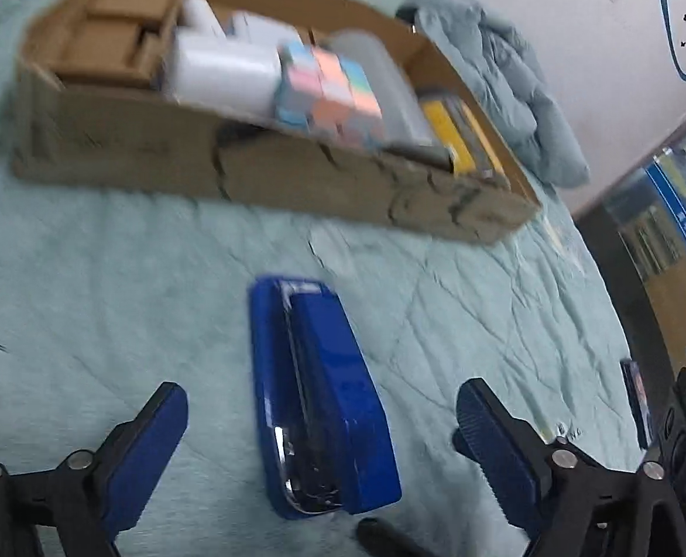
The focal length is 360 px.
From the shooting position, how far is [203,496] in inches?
5.42

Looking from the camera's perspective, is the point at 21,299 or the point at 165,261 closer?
the point at 21,299

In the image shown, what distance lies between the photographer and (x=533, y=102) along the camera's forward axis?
57.3 cm

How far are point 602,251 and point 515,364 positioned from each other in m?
2.481

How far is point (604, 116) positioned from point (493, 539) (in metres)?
1.967

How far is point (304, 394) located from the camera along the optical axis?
173mm

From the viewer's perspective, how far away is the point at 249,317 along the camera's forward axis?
0.648ft

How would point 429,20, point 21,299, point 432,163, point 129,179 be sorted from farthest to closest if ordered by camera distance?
point 429,20
point 432,163
point 129,179
point 21,299

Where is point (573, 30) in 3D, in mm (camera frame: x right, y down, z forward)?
(895, -935, 909)

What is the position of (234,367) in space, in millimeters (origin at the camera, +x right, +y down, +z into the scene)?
(-56, 47, 179)

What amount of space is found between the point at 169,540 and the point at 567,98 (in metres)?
1.813

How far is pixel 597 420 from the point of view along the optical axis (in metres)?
0.351

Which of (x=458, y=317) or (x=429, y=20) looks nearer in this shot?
(x=458, y=317)

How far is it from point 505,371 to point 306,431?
0.205 meters

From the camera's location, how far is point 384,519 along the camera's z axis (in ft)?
0.565

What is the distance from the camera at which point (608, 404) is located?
1.268ft

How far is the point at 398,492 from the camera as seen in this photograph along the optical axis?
13.3 centimetres

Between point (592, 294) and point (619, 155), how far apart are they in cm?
189.4

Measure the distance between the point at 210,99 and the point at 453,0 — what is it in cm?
61.2

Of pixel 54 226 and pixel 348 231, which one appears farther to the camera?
pixel 348 231

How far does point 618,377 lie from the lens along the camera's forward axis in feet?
1.489

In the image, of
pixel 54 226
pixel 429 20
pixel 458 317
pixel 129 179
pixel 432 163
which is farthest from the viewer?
pixel 429 20

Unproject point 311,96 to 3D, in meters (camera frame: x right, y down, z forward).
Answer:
(-0.017, -0.104, 0.188)
